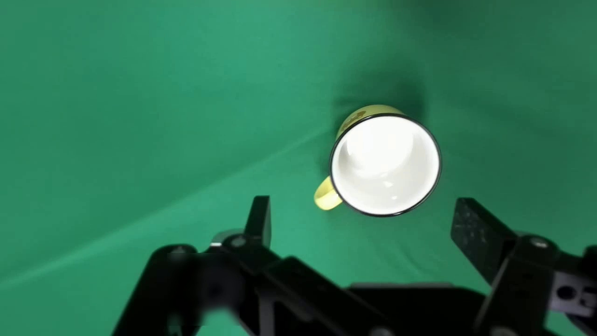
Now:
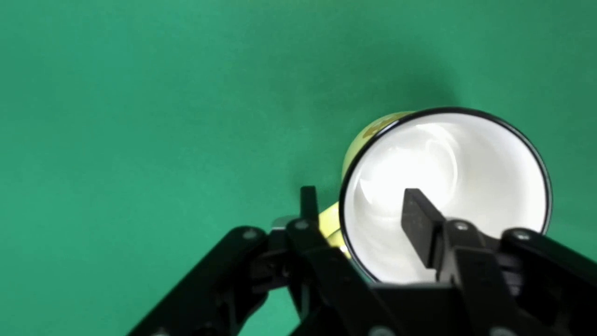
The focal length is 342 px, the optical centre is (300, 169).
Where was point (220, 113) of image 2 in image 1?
[166, 83]
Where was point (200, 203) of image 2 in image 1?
[147, 138]
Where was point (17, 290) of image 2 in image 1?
[22, 171]
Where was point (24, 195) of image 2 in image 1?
[34, 111]
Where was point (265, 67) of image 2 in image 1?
[196, 60]
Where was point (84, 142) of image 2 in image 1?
[77, 84]
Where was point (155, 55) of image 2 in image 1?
[128, 38]
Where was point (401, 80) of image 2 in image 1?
[279, 85]
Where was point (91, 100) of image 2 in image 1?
[84, 58]
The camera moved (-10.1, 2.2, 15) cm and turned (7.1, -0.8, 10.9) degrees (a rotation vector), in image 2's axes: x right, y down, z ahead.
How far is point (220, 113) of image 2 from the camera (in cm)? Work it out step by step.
Same point in image 1: (166, 83)
Lens distortion: small
With the camera's turn undone = (166, 83) rotated by (-7.1, 0.8, -10.9) degrees = (164, 153)
Disparity in x = 164 - 220 = -56 px
Pixels from centre = 164 - 300 = -136 px
Depth = (focal length * move right - pixels from centre * move ahead) / disparity = (342 * (-10.1) - (-136) * 15) / (-56) = (-3454.2 - (-2040)) / (-56) = -1414.2 / (-56) = 25.3 cm
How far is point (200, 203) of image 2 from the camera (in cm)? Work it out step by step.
Same point in image 1: (147, 138)
Lens distortion: small
With the camera's turn undone = (147, 138) rotated by (-7.1, 0.8, -10.9) degrees = (153, 209)
Disparity in x = 153 - 200 = -47 px
Pixels from centre = 153 - 300 = -147 px
Depth = (focal length * move right - pixels from centre * move ahead) / disparity = (342 * (-10.1) - (-147) * 15) / (-47) = (-3454.2 - (-2205)) / (-47) = -1249.2 / (-47) = 26.6 cm
